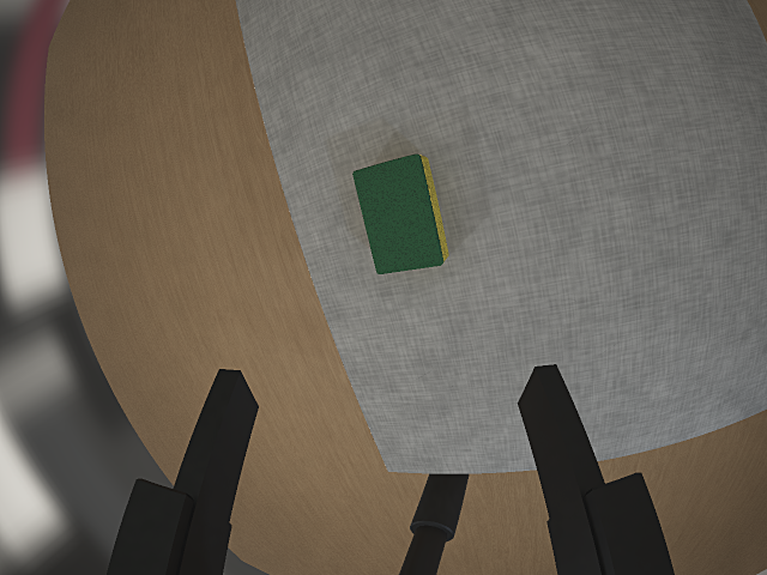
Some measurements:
Operator: Fingertips to the spot at pixel x=708, y=292, what's the distance, in inches? Round it.
Robot: My estimate: 16 inches.
Operator: Fingertips to the sponge, what's the distance, in inches? Round it.
Robot: My estimate: 9 inches.
Operator: Fingertips to the spot at pixel x=686, y=88, what's the distance, in inches? Round it.
Robot: My estimate: 16 inches.
Operator: Fingertips to the spot at pixel x=343, y=339, what's the distance, in inches? Round it.
Robot: My estimate: 13 inches.
